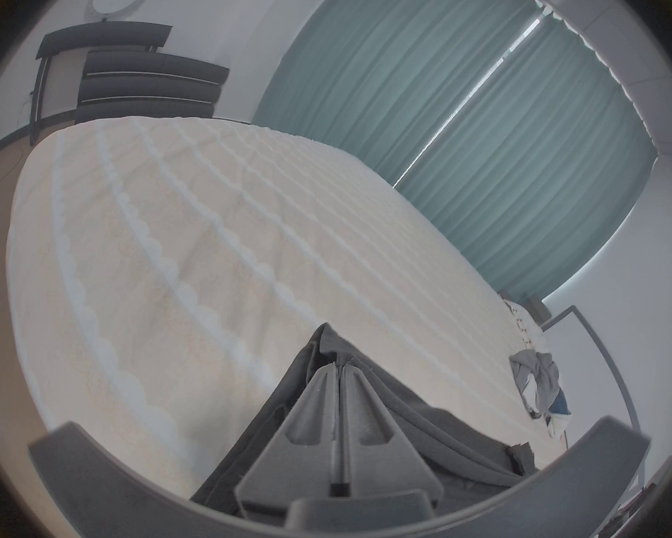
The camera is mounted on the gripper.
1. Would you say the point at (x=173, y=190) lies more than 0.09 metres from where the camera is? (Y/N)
Y
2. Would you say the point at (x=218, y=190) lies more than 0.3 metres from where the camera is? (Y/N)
N
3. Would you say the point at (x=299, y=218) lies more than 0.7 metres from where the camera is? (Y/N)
N
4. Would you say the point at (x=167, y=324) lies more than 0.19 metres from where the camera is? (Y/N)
N
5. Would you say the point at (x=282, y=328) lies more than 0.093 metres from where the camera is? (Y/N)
Y
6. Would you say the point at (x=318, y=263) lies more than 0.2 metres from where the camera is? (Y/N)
Y
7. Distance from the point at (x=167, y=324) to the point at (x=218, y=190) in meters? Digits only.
0.191
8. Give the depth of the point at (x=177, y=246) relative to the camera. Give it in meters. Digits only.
0.146
